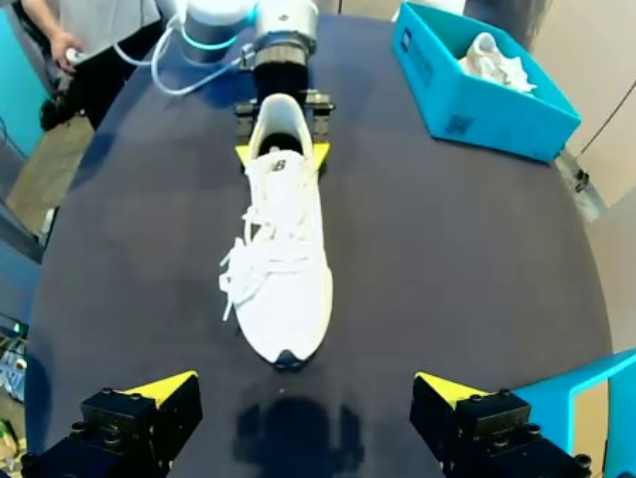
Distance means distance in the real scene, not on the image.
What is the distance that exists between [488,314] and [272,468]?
0.318 metres

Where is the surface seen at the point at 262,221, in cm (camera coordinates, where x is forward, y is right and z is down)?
(27.9, -5.3, -1.7)

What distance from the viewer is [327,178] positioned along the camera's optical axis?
1.343ft

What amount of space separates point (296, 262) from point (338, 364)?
0.124 m

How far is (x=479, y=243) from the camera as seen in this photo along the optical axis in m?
0.379

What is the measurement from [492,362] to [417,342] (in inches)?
4.36

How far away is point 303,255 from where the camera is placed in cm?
27.0

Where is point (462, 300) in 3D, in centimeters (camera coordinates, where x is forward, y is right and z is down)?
(33.9, 18.4, 7.4)

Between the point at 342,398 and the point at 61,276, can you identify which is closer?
the point at 342,398

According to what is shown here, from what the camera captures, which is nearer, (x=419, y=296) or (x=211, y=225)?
(x=419, y=296)

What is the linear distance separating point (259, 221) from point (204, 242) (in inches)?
4.57

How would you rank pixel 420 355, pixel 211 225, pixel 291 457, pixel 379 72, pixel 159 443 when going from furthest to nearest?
pixel 379 72 > pixel 211 225 > pixel 420 355 > pixel 291 457 > pixel 159 443

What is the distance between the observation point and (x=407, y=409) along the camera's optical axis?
27.7 cm

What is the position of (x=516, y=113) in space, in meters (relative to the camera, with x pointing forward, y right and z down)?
(0.389, 0.333, -0.220)

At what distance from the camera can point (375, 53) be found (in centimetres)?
60.6

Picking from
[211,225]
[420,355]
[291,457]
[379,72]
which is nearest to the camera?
[291,457]

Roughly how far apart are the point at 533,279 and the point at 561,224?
6.52 inches

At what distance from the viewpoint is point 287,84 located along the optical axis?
1.110 feet

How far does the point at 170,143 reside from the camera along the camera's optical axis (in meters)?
0.435

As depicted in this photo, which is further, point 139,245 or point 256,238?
point 139,245

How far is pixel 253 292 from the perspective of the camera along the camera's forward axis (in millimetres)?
259

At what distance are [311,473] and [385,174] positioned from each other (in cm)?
39.5

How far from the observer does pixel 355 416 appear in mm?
272
